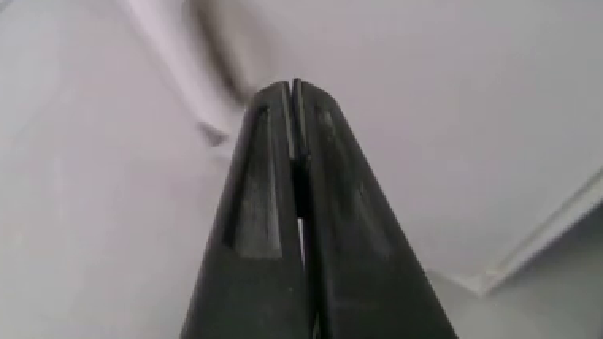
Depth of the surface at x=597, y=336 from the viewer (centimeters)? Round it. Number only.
78
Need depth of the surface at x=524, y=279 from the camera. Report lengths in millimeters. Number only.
813
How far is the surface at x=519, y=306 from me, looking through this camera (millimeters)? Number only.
794
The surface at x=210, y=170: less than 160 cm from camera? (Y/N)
Y
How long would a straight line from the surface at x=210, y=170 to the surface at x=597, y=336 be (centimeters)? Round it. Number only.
64
